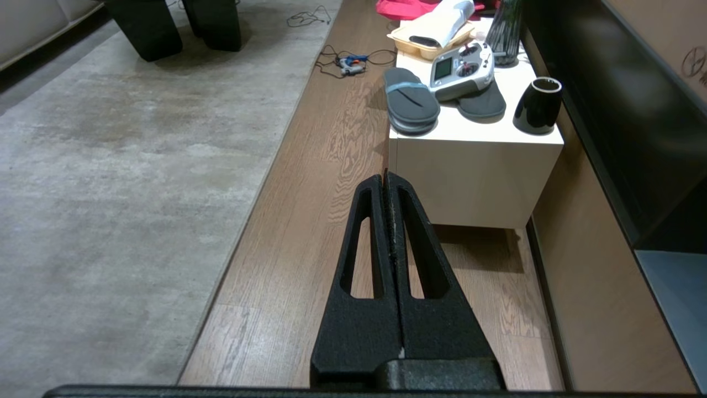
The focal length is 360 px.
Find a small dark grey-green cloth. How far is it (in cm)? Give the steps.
Pixel: (413, 105)
Edges: (387, 103), (434, 98)
Span in pixels = sqrt((434 - 387)^2 + (103 - 98)^2) = 47 px
Physical span ≈ 11.2 cm
Depth = focal length * physical span / span in pixels = 360 * 11.2 / 47 = 85.8 cm
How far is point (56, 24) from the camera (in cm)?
208.5
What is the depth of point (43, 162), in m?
1.467
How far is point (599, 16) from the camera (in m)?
0.800
